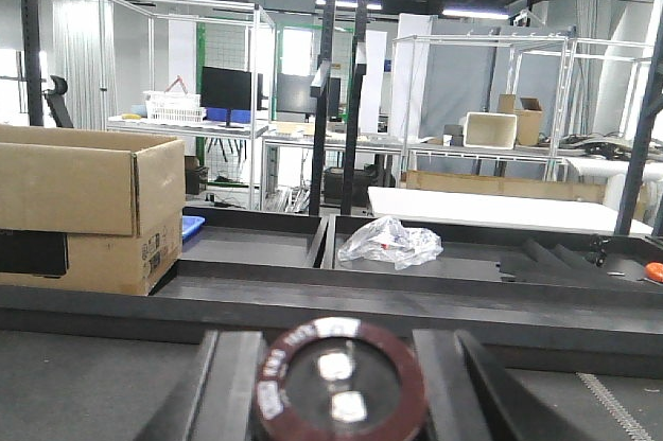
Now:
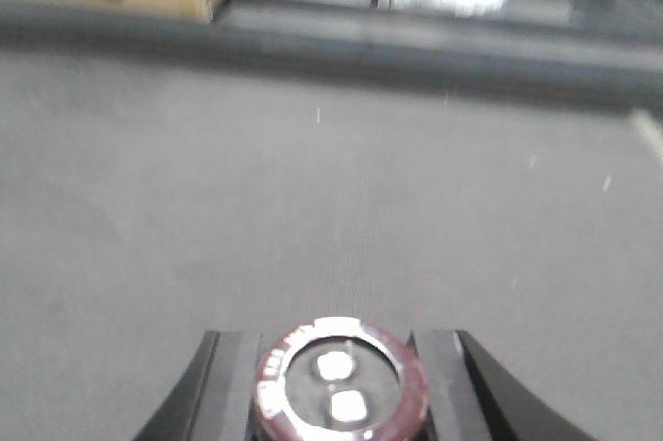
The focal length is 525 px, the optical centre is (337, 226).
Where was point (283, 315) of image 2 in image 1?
out of view
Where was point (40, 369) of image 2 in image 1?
out of view
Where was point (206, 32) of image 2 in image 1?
[145, 302]
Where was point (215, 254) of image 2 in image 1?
out of view
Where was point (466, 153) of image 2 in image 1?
hidden
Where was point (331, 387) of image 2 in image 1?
moved
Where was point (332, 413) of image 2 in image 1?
moved
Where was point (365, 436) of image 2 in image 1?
moved
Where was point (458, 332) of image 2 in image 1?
on the gripper
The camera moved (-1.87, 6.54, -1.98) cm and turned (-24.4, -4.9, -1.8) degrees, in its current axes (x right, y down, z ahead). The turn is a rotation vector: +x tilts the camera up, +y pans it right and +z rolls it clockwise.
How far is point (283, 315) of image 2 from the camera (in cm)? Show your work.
In image 1: out of view, so can't triangulate
Depth by eye ≈ 48.9 cm
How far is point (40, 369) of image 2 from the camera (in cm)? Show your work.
In image 1: out of view, so can't triangulate
Depth by eye ≈ 42.4 cm
